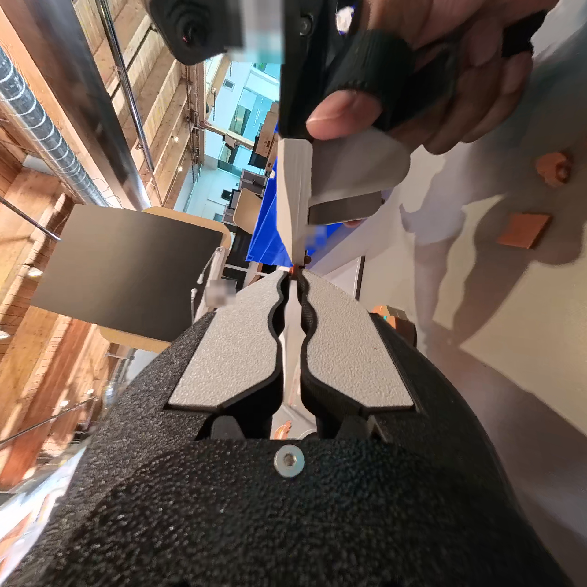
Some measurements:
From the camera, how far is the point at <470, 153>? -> ~0.17 m.
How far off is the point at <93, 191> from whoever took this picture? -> ~2.92 m.
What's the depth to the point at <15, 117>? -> ~1.84 m.
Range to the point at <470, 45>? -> ~0.11 m.
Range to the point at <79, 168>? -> ~2.55 m.
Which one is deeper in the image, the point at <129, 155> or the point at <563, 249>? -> The point at <129, 155>.
